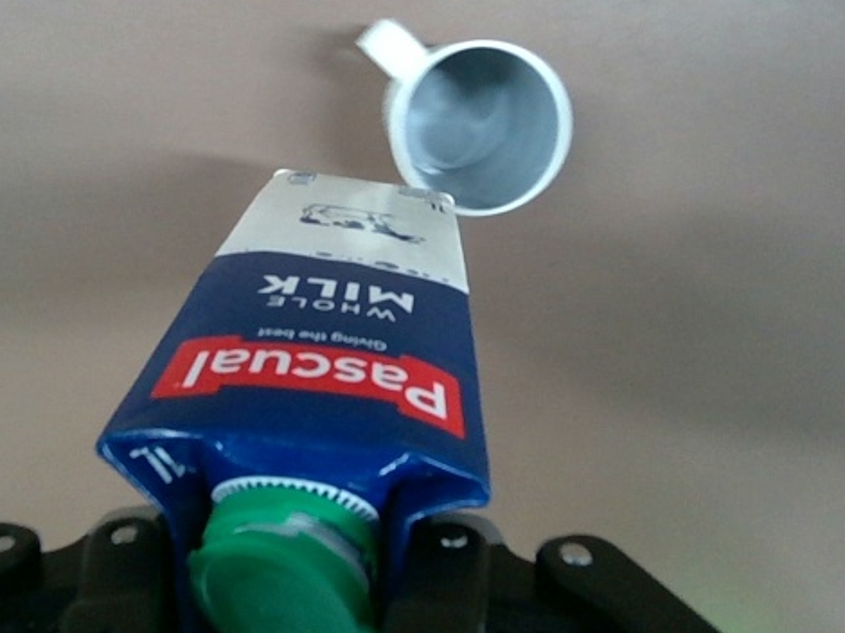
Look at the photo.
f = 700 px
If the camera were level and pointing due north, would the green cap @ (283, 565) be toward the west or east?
west
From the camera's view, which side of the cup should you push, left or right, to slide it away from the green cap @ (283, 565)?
left
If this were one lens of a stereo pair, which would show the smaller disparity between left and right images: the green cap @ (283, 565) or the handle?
the handle
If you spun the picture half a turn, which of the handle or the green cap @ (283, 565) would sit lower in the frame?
the handle
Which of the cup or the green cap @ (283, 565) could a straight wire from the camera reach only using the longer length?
the cup
